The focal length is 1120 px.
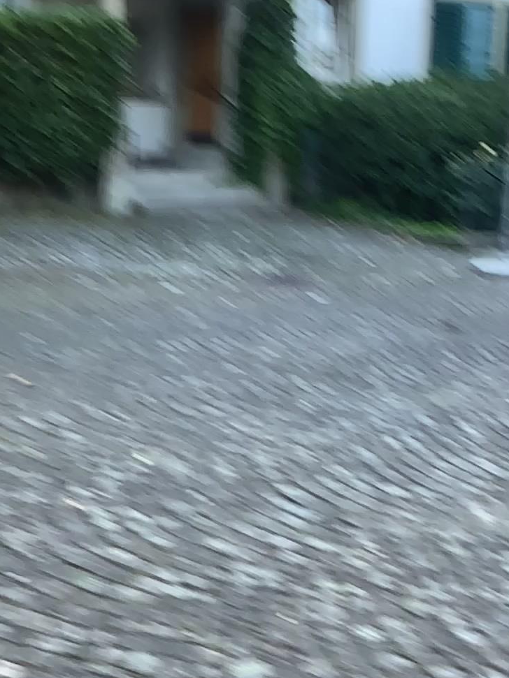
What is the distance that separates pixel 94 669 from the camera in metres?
2.74

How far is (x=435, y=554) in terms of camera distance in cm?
375

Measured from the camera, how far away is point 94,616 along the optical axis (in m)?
3.03

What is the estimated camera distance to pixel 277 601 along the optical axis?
3.25 m

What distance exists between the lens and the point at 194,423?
5022mm

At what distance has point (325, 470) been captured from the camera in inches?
180

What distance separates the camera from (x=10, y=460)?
14.1 ft

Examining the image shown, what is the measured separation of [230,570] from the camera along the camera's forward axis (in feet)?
11.3
